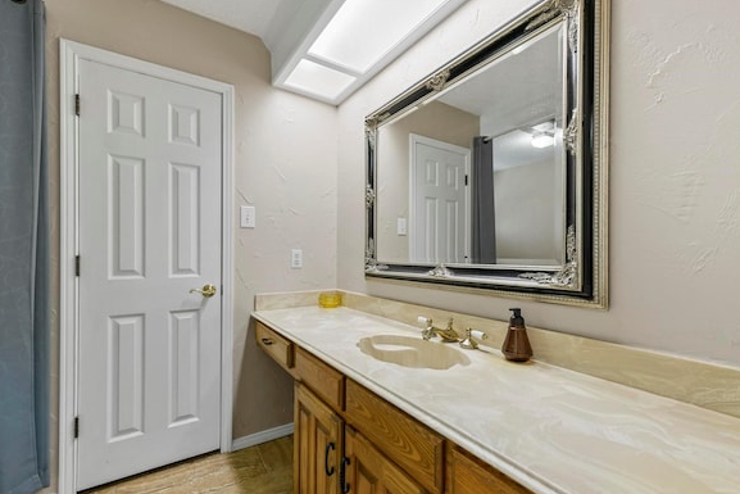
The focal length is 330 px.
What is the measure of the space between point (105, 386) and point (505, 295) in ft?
5.97

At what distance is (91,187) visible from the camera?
1506 millimetres

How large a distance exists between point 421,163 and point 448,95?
0.31m

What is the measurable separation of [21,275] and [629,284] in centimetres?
212

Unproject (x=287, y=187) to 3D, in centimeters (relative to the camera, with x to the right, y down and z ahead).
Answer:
(-50, -36, 204)

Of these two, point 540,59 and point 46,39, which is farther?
point 46,39

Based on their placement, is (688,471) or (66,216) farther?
(66,216)

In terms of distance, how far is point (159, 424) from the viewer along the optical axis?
1.64 metres

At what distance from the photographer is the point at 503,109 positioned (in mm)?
1210

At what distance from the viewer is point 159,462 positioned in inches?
64.5

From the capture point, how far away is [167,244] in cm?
167

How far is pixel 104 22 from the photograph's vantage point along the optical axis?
1.56 metres

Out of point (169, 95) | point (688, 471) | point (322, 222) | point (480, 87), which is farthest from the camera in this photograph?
point (322, 222)

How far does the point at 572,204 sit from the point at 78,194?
197 cm

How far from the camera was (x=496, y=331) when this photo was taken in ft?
3.76

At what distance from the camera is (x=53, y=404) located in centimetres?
142

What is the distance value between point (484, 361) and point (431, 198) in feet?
2.55

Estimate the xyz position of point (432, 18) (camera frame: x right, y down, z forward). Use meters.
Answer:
(0.26, -0.93, 1.38)

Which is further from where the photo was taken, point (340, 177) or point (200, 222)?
point (340, 177)

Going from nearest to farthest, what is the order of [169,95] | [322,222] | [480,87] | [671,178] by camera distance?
[671,178] → [480,87] → [169,95] → [322,222]

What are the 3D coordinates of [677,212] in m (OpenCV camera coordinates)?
(0.72, -0.08, 0.79)

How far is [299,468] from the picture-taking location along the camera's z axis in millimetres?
1301

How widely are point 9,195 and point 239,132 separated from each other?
1.00 metres
